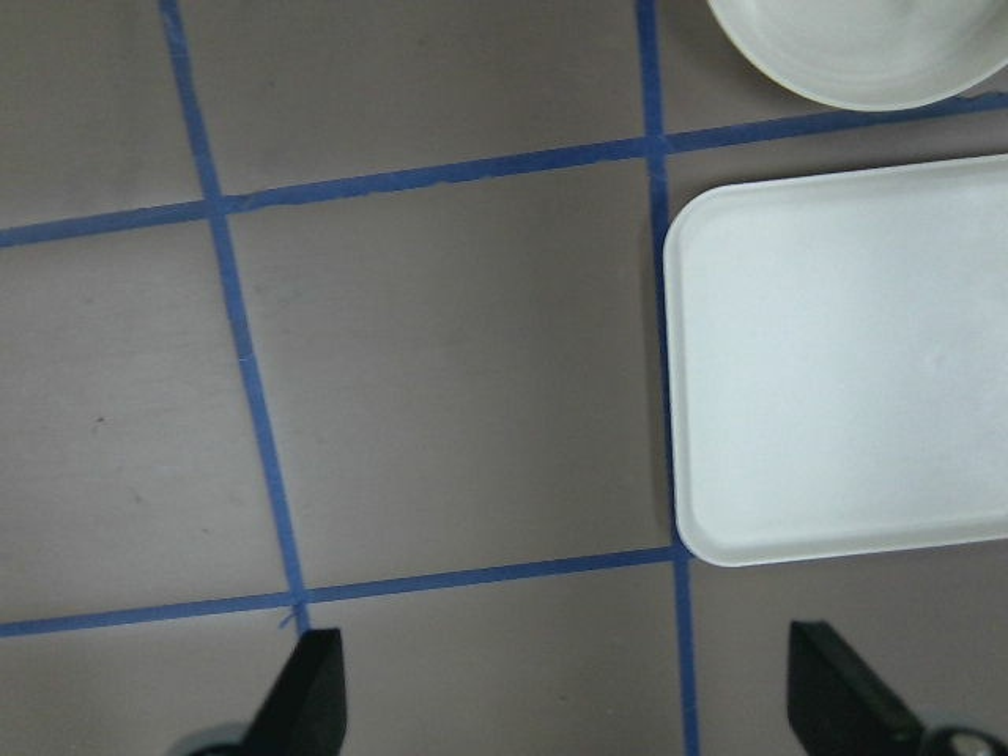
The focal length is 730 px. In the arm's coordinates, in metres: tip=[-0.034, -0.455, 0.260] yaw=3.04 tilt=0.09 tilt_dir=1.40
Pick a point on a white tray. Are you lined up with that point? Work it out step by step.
White tray: pixel (838, 303)
Where the gripper would land: (531, 385)
Error right in the image ≈ 0.172 m
Error up in the image ≈ 0.044 m
Image right, in the arm's axes = (cos(yaw), sin(yaw)) = (cos(3.04), sin(3.04)) = (-0.995, 0.101)
Image up, in the arm's axes = (-sin(yaw), cos(yaw)) = (-0.101, -0.995)
Move = error right × image right + error up × image up = 0.172 × (-0.995, 0.101) + 0.044 × (-0.101, -0.995) = (-0.176, -0.026) m
Target = tip + move = (-0.034, -0.455) + (-0.176, -0.026) = (-0.210, -0.481) m
Distance to move = √((-0.176)² + (-0.026)²) = 0.178 m
Lined up (within 0.02 m)? 0.178 ≥ 0.02, so no
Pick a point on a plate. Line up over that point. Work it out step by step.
Plate: pixel (852, 54)
Where the gripper would land: (531, 385)
Error right in the image ≈ 0.167 m
Error up in the image ≈ 0.172 m
Image right, in the arm's axes = (cos(yaw), sin(yaw)) = (cos(3.04), sin(3.04)) = (-0.995, 0.101)
Image up, in the arm's axes = (-sin(yaw), cos(yaw)) = (-0.101, -0.995)
Move = error right × image right + error up × image up = 0.167 × (-0.995, 0.101) + 0.172 × (-0.101, -0.995) = (-0.184, -0.154) m
Target = tip + move = (-0.034, -0.455) + (-0.184, -0.154) = (-0.218, -0.609) m
Distance to move = √((-0.184)² + (-0.154)²) = 0.240 m
Lined up already (within 0.02 m)? 0.240 ≥ 0.02, so no
